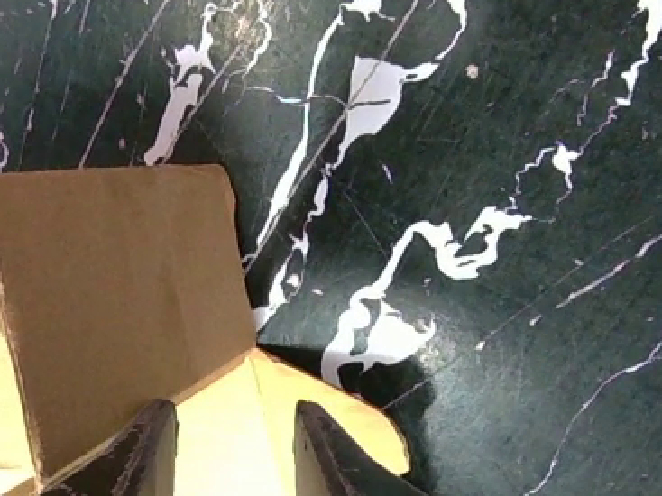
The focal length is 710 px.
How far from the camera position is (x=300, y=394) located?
0.652 feet

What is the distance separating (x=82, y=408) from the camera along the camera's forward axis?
120mm

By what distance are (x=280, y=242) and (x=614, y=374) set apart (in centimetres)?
8.9

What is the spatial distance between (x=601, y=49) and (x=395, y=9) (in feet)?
0.15

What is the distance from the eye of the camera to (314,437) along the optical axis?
0.374ft

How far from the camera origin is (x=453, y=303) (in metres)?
0.18

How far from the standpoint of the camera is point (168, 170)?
0.16 m

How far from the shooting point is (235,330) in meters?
0.19

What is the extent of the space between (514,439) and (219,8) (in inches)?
5.24

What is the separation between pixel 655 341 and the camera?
172 mm

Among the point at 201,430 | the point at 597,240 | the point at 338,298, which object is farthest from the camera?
the point at 201,430

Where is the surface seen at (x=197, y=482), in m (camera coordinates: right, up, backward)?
(-0.043, -0.076, -0.219)

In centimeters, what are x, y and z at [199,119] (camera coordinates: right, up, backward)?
(-3.5, 3.3, -18.7)

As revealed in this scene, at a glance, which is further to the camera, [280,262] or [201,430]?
[201,430]

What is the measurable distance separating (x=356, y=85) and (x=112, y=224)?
0.07m

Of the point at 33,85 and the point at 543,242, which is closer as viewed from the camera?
the point at 543,242

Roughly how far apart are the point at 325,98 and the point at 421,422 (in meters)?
0.09

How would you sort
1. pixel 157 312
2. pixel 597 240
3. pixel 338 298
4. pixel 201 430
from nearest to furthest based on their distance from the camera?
pixel 157 312 → pixel 597 240 → pixel 338 298 → pixel 201 430

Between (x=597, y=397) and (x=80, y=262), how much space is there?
5.04 inches

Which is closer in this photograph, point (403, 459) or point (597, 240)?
point (597, 240)

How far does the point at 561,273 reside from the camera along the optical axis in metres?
0.17

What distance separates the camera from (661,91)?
6.28 inches

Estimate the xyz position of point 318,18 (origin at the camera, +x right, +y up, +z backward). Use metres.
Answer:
(-0.004, 0.053, -0.173)
